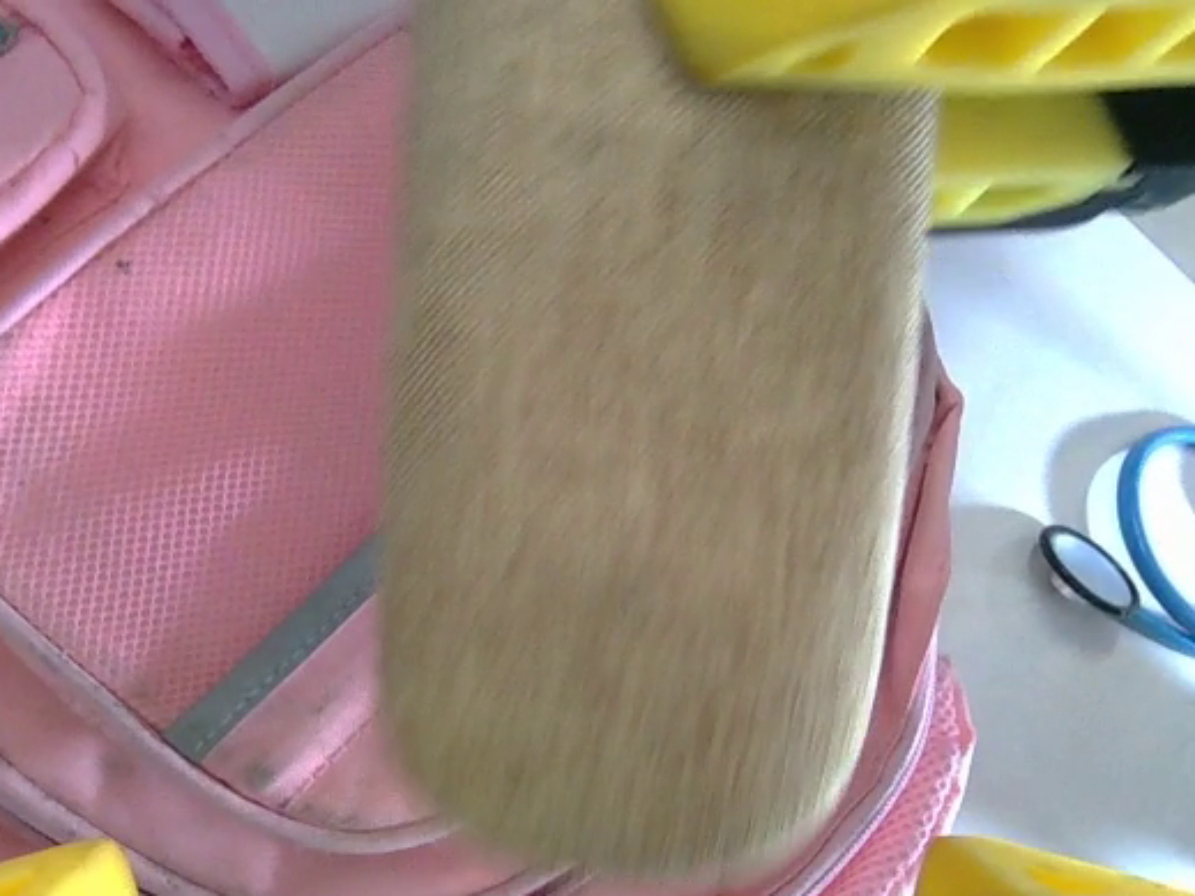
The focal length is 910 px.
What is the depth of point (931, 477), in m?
0.257
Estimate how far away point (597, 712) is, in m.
0.087
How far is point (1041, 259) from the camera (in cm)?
45.2
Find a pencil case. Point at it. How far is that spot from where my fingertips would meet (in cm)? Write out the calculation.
Where the fingertips would meet: pixel (526, 883), depth ≈ 9.3 cm
Pencil case: pixel (648, 461), depth ≈ 8.7 cm
Forward = object depth - fingertip depth = 8.7 - 9.3 = -0.6 cm
Right of the fingertips ≈ 1.2 cm
Down from the fingertips ≈ -4.3 cm
Distance = sqrt(forward^2 + right^2 + down^2) = sqrt((-0.6)^2 + 1.2^2 + (-4.3)^2) = 4.5 cm
